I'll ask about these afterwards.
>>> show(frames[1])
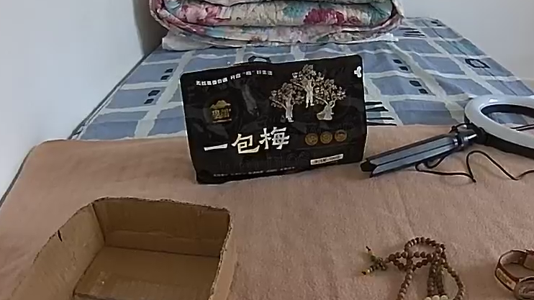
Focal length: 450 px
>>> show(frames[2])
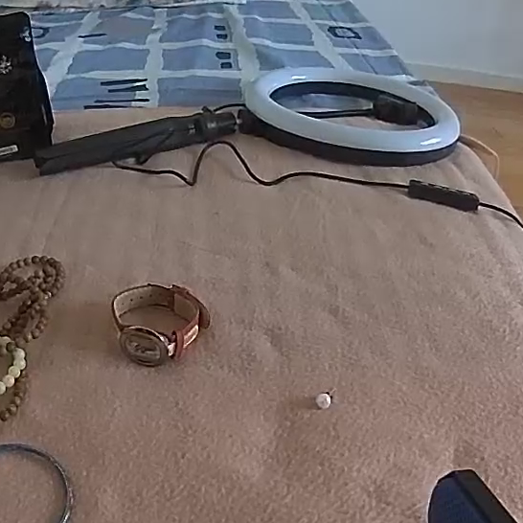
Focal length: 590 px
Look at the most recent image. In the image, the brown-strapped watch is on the left.
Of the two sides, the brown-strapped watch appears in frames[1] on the right.
